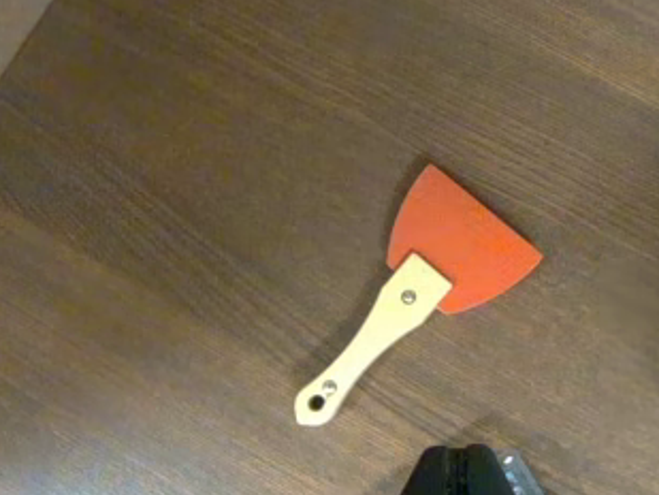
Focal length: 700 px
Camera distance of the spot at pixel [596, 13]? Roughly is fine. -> 47 cm
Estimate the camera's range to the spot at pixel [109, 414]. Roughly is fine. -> 50 cm
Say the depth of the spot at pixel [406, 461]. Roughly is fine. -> 44 cm
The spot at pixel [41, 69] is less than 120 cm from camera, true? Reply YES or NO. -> YES
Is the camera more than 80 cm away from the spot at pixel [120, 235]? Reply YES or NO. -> NO
